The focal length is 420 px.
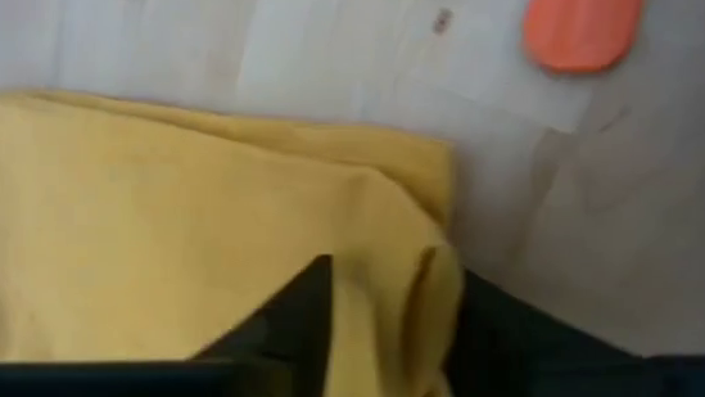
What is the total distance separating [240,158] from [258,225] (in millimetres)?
20

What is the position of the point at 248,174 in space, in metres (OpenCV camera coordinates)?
(-0.031, -0.007, 0.121)

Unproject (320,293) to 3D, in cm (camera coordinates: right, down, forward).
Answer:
(-0.6, 1.9, 8.2)

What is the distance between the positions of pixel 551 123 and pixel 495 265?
0.034m

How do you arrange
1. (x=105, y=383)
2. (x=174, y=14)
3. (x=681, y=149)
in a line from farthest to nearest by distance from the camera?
(x=174, y=14) → (x=681, y=149) → (x=105, y=383)

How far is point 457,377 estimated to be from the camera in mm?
86

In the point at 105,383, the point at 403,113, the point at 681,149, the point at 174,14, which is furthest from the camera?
the point at 174,14

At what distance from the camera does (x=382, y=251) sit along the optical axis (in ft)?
0.335

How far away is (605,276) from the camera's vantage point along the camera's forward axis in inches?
3.55

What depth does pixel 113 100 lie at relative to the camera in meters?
0.142

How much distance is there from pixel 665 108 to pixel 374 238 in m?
0.065

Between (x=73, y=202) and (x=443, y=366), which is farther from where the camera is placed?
(x=73, y=202)

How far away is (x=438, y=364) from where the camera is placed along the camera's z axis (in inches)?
3.60

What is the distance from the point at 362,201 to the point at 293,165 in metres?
0.023

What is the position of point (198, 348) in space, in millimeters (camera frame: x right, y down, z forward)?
(-52, 50, 137)

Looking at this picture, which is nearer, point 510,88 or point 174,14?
point 510,88

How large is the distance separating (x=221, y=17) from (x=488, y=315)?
0.347ft

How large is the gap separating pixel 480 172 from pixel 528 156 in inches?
0.42

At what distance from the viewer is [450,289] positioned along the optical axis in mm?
88

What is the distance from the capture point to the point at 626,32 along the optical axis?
0.082 metres

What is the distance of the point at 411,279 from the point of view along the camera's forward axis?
0.096 m

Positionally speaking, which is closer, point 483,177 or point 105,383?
point 105,383

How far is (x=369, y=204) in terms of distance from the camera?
104 millimetres
